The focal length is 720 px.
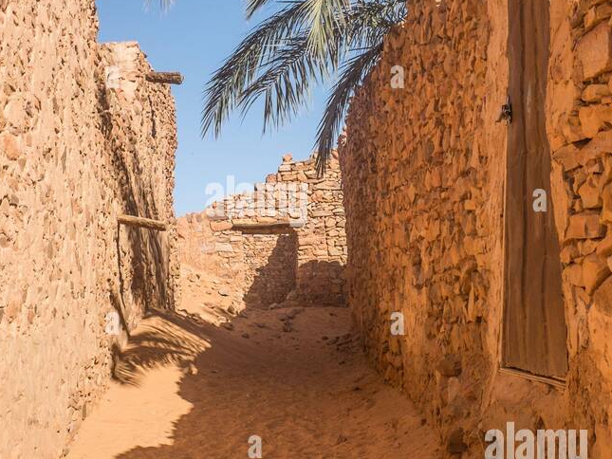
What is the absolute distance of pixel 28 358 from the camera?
4.41 m

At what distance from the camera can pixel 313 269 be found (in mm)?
14648

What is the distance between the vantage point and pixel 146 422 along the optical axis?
609cm

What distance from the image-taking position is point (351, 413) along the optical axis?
20.9ft

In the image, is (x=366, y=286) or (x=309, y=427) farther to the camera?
(x=366, y=286)

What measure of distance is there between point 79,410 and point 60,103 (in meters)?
2.38

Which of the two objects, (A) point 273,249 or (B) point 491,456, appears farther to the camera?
(A) point 273,249

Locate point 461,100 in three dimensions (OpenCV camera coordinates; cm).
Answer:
(100, -84, 478)

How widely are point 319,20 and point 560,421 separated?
489cm

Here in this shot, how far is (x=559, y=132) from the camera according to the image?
2.82m

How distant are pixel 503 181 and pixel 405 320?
2.79 meters

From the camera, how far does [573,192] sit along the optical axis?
2.75 m

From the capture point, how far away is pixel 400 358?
255 inches

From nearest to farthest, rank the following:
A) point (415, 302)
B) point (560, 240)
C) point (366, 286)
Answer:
point (560, 240)
point (415, 302)
point (366, 286)

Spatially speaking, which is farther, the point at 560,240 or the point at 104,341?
the point at 104,341

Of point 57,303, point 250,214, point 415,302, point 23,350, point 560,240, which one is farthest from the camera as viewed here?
point 250,214

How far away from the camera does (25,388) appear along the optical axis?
4.32m

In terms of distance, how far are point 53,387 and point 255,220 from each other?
1143 centimetres

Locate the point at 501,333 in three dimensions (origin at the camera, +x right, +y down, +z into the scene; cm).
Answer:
(100, 54, 375)

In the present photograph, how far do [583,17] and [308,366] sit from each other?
22.8 ft

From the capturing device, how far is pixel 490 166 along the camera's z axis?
408cm

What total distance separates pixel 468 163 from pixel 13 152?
9.26 ft

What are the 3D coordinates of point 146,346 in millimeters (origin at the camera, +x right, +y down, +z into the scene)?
(-1804, 1324, 7966)
